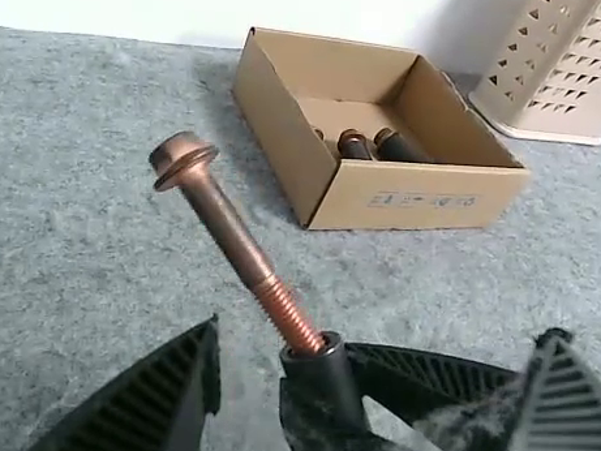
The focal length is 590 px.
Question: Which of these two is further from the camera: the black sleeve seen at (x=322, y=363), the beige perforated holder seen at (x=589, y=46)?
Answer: the beige perforated holder

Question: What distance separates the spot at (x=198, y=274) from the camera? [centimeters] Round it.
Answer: roughly 29 cm

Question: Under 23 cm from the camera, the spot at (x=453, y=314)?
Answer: no

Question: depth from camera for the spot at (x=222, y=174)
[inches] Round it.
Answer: roughly 14 in

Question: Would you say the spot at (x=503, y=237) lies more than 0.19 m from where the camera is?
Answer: yes

